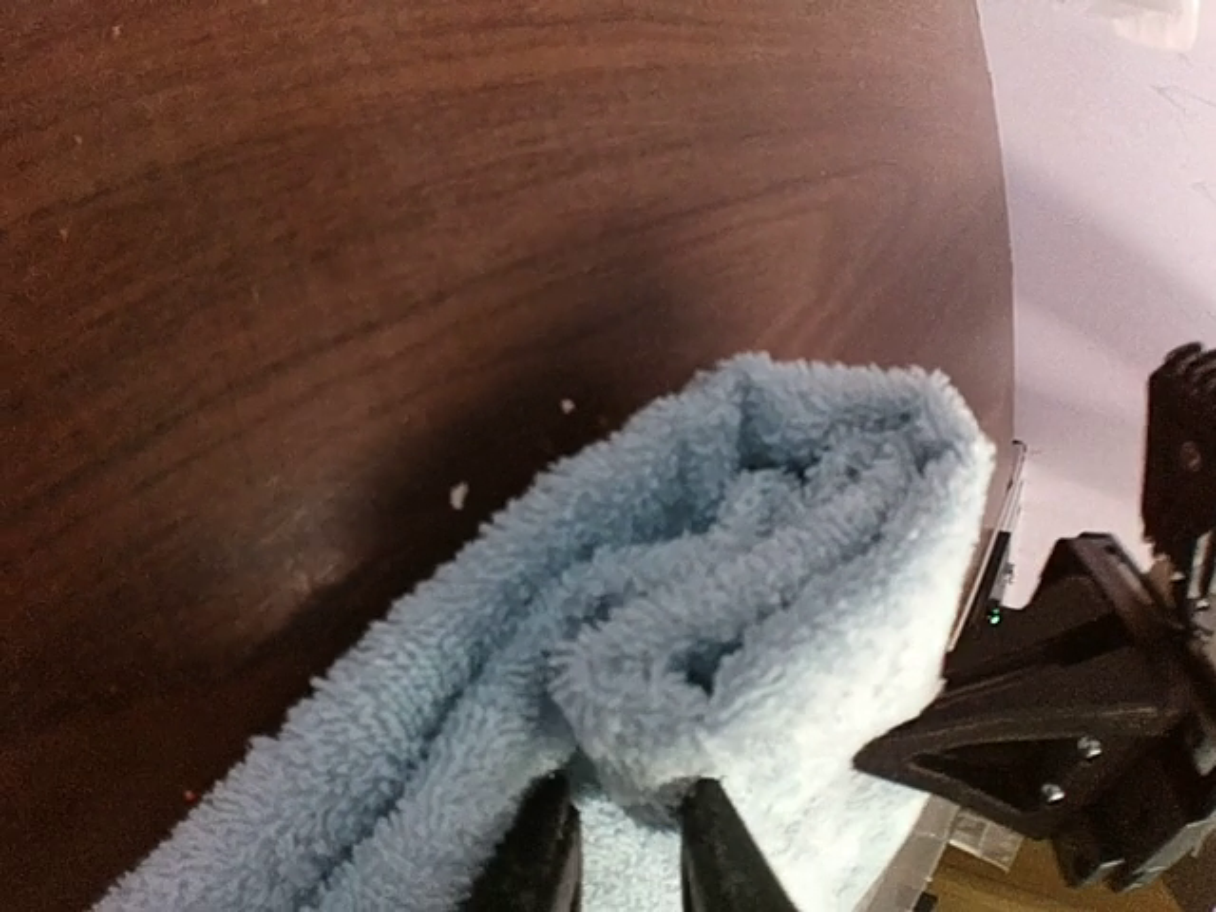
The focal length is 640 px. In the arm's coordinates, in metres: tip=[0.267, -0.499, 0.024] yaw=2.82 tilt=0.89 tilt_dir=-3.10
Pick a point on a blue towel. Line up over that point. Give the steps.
Blue towel: pixel (715, 597)
Where the gripper would land: (630, 807)
Error right in the image ≈ -0.002 m
Error up in the image ≈ 0.040 m
Image right, in the arm's axes = (cos(yaw), sin(yaw)) = (cos(2.82), sin(2.82)) = (-0.949, 0.316)
Image up, in the arm's axes = (-sin(yaw), cos(yaw)) = (-0.316, -0.949)
Move = error right × image right + error up × image up = -0.002 × (-0.949, 0.316) + 0.040 × (-0.316, -0.949) = (-0.011, -0.039) m
Goal = tip + move = (0.267, -0.499) + (-0.011, -0.039) = (0.256, -0.538) m
Length of the move = √((-0.011)² + (-0.039)²) = 0.041 m
Lined up to begin with (within 0.02 m)? 0.041 ≥ 0.02, so no
